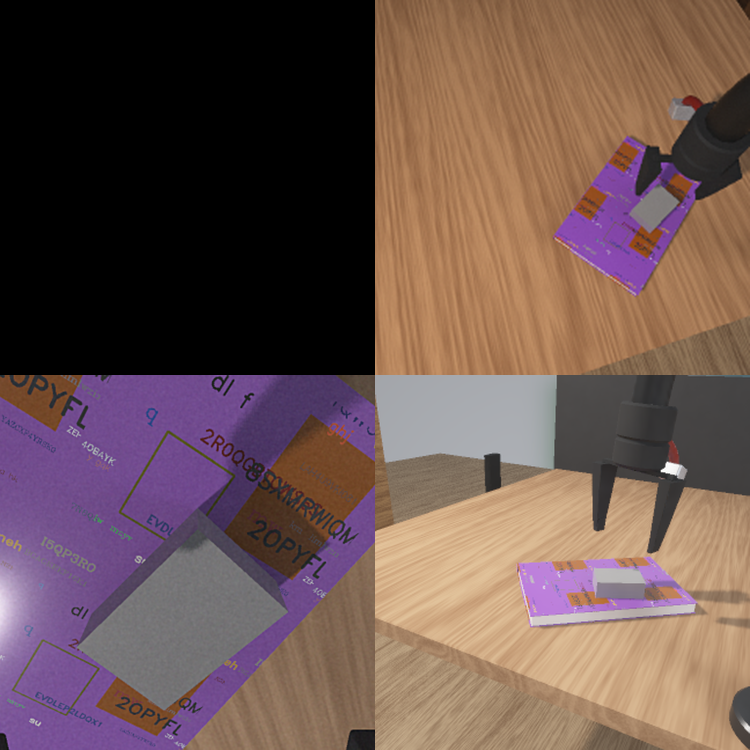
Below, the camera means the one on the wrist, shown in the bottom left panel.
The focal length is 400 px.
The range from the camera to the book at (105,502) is 164 millimetres.
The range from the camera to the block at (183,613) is 155 millimetres.
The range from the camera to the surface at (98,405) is 148 millimetres.
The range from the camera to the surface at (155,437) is 153 millimetres.
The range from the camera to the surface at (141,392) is 146 millimetres.
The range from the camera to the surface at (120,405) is 148 millimetres.
